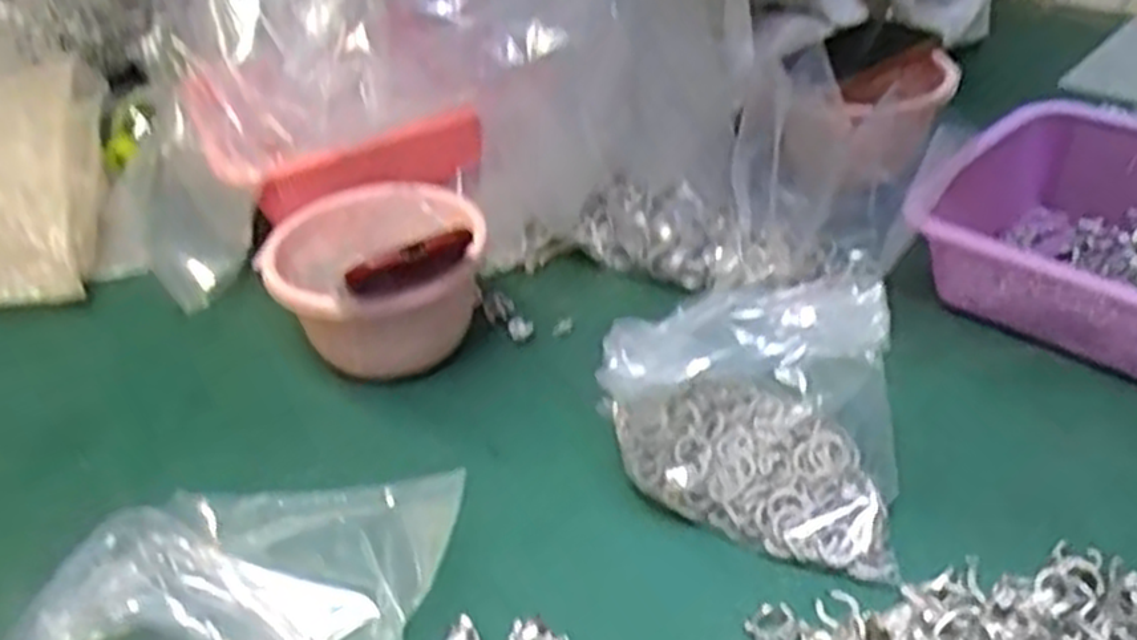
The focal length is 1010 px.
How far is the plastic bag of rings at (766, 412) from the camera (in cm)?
54.8
